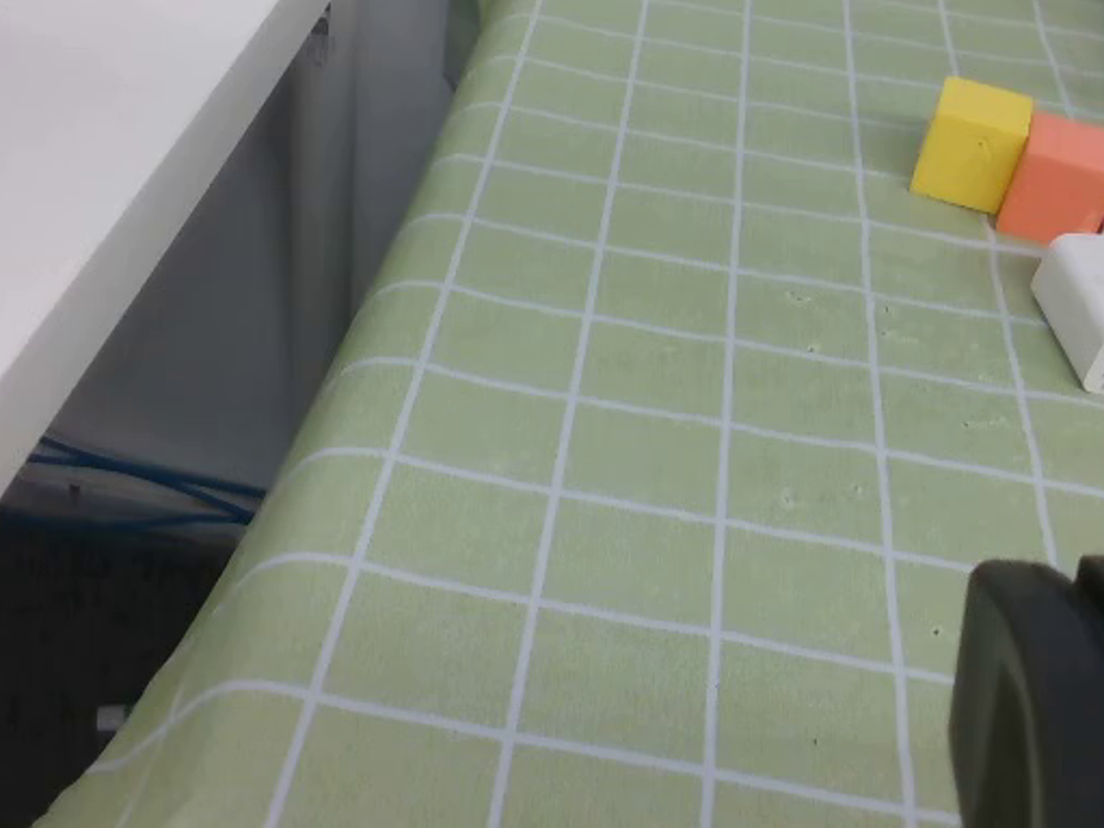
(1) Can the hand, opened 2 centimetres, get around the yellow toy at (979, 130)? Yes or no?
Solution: No.
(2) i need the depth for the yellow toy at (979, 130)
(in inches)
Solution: 19.3
